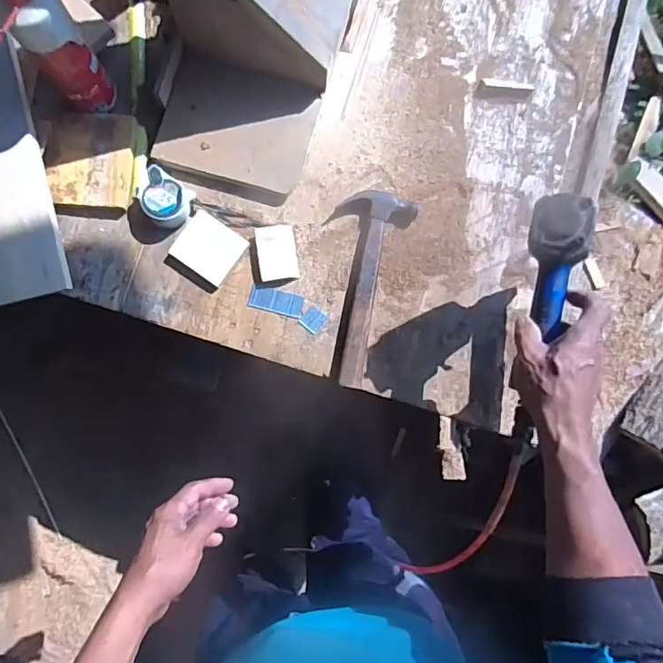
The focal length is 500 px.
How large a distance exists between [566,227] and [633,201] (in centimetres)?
57.8

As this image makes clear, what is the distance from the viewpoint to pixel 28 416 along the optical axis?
111.9cm

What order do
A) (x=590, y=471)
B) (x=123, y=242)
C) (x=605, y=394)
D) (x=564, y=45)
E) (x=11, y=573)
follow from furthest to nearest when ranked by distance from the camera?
(x=11, y=573) > (x=605, y=394) > (x=564, y=45) > (x=123, y=242) > (x=590, y=471)

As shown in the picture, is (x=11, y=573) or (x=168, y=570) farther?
(x=11, y=573)

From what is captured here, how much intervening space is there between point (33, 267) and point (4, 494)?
763mm

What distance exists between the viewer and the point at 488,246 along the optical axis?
67.8 centimetres

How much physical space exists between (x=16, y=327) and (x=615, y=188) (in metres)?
1.245

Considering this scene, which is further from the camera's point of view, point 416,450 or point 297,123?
point 416,450

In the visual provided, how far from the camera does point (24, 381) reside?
110.6cm

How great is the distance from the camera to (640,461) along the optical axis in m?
0.825

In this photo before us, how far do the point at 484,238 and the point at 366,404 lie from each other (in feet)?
2.128

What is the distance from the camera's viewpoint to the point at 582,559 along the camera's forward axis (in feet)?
1.337

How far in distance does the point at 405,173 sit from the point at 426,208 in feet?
0.187

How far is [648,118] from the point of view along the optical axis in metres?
1.044

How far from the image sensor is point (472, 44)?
71.2cm

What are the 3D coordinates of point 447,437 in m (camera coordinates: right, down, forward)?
(0.217, 0.199, 0.953)

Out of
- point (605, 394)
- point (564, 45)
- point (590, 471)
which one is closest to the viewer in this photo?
point (590, 471)

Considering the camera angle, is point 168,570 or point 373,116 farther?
point 373,116

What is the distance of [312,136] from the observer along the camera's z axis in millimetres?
677

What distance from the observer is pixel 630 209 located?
0.939m

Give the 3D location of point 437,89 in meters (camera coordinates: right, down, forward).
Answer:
(0.148, -0.339, 0.699)

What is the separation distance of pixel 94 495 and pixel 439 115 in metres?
1.124

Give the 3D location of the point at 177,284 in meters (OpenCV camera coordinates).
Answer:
(-0.202, -0.061, 0.646)
